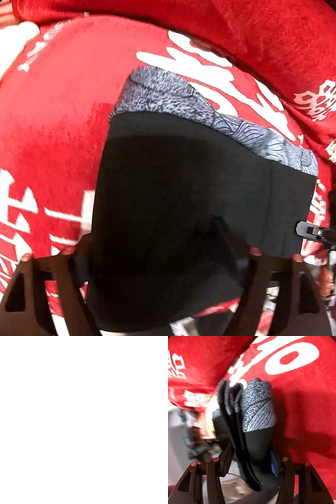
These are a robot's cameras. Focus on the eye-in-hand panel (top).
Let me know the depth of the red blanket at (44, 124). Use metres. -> 0.119
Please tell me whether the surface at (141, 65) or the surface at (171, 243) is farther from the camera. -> surface at (141, 65)
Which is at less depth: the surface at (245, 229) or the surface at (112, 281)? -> surface at (112, 281)
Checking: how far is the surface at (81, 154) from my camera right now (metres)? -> 0.132
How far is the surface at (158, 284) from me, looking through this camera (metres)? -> 0.076
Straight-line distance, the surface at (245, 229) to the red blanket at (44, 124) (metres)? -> 0.211
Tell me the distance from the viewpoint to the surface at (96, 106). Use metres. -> 0.142
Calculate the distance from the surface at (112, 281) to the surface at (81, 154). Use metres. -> 0.110
